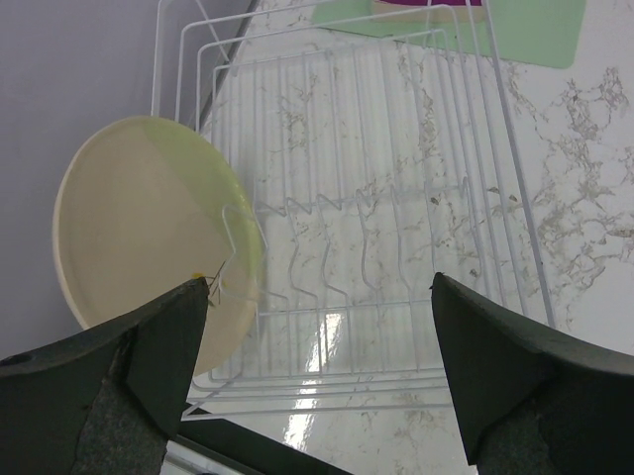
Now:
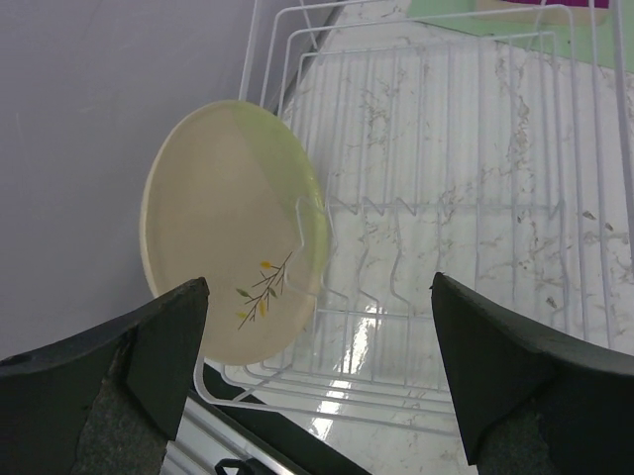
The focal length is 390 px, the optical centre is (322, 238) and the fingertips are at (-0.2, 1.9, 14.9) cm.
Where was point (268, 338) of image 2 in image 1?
[212, 350]
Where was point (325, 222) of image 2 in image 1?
[255, 227]
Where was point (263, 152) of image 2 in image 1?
[181, 166]
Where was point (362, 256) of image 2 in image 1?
[296, 256]
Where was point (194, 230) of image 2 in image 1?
[116, 251]
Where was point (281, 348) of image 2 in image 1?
[226, 358]
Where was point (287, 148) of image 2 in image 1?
[208, 159]
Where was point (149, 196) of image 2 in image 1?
[59, 221]
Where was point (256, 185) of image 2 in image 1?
[178, 199]
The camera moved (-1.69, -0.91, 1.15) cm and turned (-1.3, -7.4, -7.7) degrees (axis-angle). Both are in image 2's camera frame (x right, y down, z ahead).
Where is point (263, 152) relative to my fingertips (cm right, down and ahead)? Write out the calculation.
Match in image 1: (181, 166)
Lens distortion: small
Corrected for the turn = (181, 166) rotated by (1.3, 7.4, 7.7) degrees = (246, 145)
Shift in x = 246 − 263 = -17 px
Pixels from centre = 246 − 322 = -76 px
Depth = (focal length × move right − pixels from centre × move ahead) ÷ shift = (390 × (-1.69) − (-76) × 1.15) ÷ (-17) = (-659.1 − (-87.4)) ÷ (-17) = -571.7 ÷ (-17) = 33.6 cm
Right of the camera = (x − centre x) × depth ÷ focal length = (263 − 322) × 33.6 ÷ 390 = -5.1 cm
Down from the camera = (y − centre y) × depth ÷ focal length = (152 − 238) × 33.6 ÷ 390 = -7.4 cm
From the fingertips = (right, down, depth) − fingertips = (-5.1, -7.4, 33.6) − (-0.2, 1.9, 14.9) = (-4.9, -9.3, 18.7) cm
Would closing now pinch that exact spot? no
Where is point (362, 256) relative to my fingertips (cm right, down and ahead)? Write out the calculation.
Match in image 1: (296, 256)
Lens distortion: small
Corrected for the turn = (296, 256) rotated by (1.3, 7.4, 7.7) degrees = (345, 247)
Shift in x = 345 − 362 = -17 px
Pixels from centre = 345 − 322 = 23 px
Depth = (focal length × move right − pixels from centre × move ahead) ÷ shift = (390 × (-1.69) − 23 × 1.15) ÷ (-17) = (-659.1 − 26.45) ÷ (-17) = -685.55 ÷ (-17) = 40.3 cm
Right of the camera = (x − centre x) × depth ÷ focal length = (362 − 322) × 40.3 ÷ 390 = 4.1 cm
Down from the camera = (y − centre y) × depth ÷ focal length = (256 − 238) × 40.3 ÷ 390 = 1.9 cm
From the fingertips = (right, down, depth) − fingertips = (4.1, 1.9, 40.3) − (-0.2, 1.9, 14.9) = (4.3, 0.0, 25.4) cm
Would closing now pinch that exact spot? no
